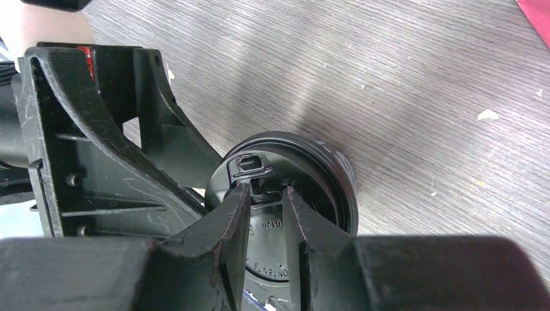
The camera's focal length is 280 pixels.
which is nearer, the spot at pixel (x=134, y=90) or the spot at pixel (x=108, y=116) the spot at pixel (x=108, y=116)
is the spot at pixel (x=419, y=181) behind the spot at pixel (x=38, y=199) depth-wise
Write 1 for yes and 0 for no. 1
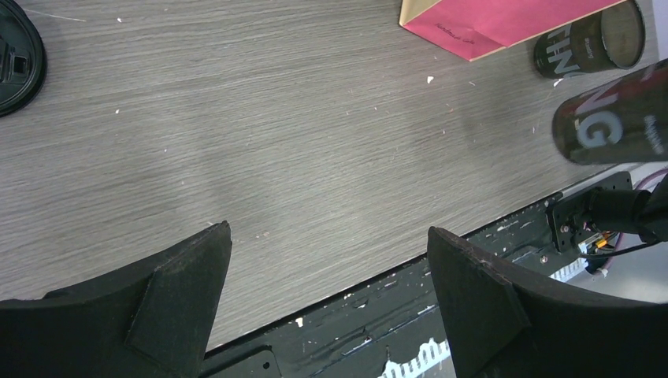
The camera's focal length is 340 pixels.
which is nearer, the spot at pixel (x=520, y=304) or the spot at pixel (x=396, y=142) the spot at pixel (x=520, y=304)
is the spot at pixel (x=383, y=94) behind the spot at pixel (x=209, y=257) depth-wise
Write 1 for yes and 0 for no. 1
